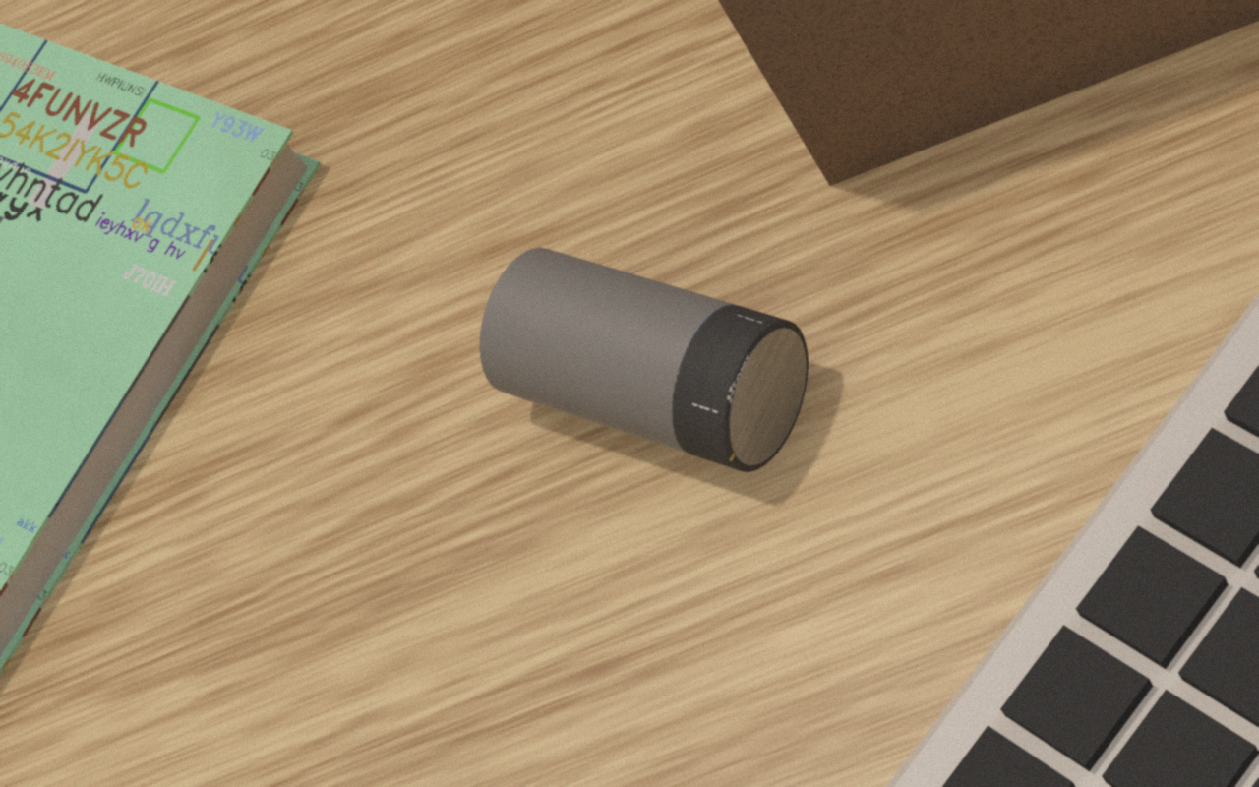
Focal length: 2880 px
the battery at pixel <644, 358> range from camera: 18.5 in.
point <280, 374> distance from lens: 20.8 in.
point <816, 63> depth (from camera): 18.6 in.
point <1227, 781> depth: 16.2 in.
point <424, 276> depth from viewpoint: 20.7 in.
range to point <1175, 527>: 17.0 in.
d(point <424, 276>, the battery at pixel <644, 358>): 2.8 in.
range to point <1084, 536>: 17.3 in.
